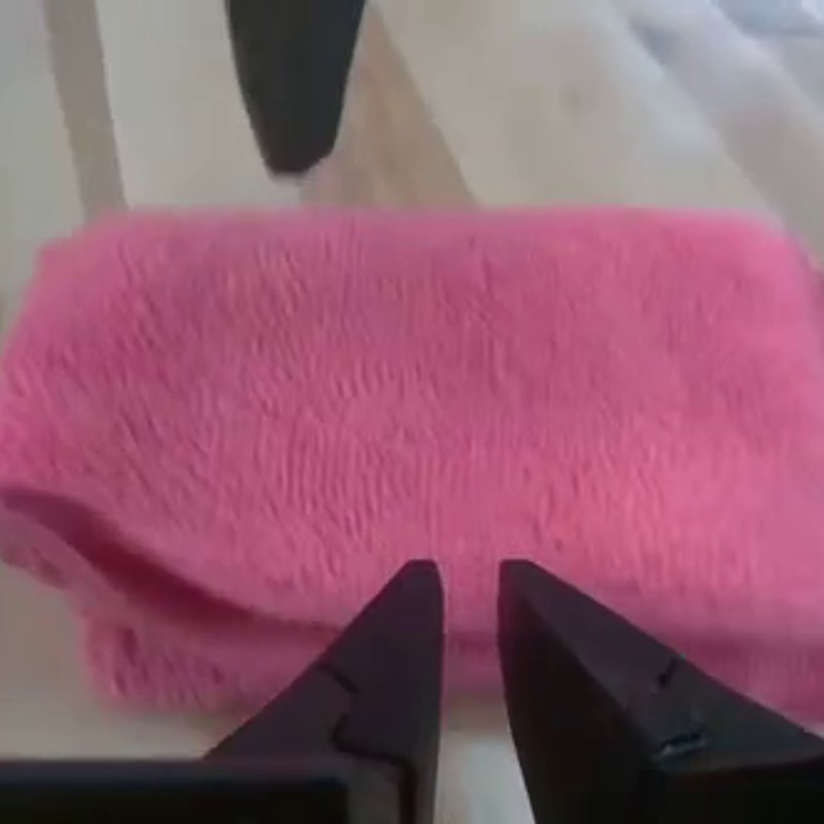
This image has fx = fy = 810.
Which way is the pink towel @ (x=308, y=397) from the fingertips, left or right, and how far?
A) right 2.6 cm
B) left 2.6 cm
B
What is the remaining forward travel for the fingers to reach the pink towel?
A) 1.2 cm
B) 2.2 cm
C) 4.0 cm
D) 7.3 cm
C
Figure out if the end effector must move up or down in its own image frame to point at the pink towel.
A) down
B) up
B
